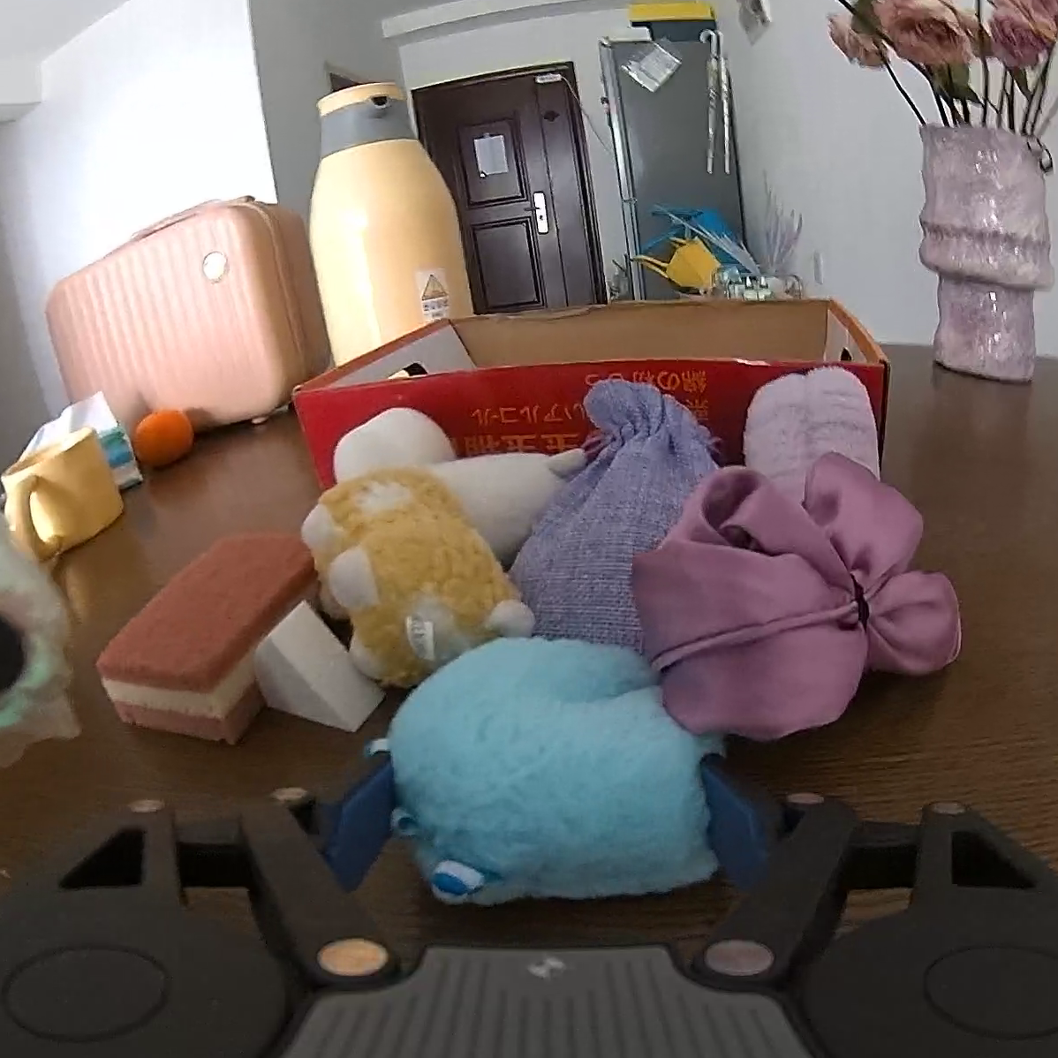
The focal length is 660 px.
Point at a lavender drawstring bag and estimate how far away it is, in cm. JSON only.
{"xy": [618, 509], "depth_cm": 21.8}
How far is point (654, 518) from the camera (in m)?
0.213
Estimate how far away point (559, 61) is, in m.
3.382
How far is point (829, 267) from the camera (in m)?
1.514
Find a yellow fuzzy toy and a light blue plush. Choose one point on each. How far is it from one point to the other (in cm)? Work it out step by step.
Yellow fuzzy toy: pixel (417, 580), depth ≈ 19.5 cm
Light blue plush: pixel (545, 767), depth ≈ 12.9 cm
Difference in the image plane ≈ 5.6 cm
Depth difference = 19.5 - 12.9 = 6.6 cm
Total distance = sqrt(difference in the image plane^2 + depth difference^2) = sqrt(5.6^2 + 6.6^2) = 8.7 cm
